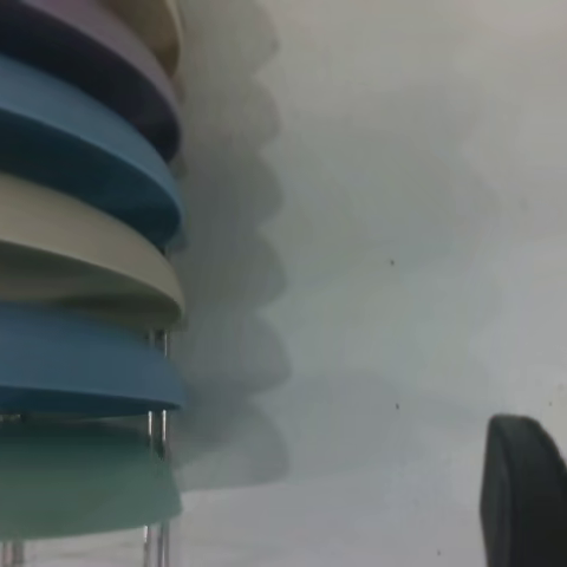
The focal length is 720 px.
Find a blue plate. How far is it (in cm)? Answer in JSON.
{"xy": [6, 357], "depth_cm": 19.5}
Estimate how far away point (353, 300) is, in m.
0.312
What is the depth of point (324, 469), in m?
0.305
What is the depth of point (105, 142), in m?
0.225
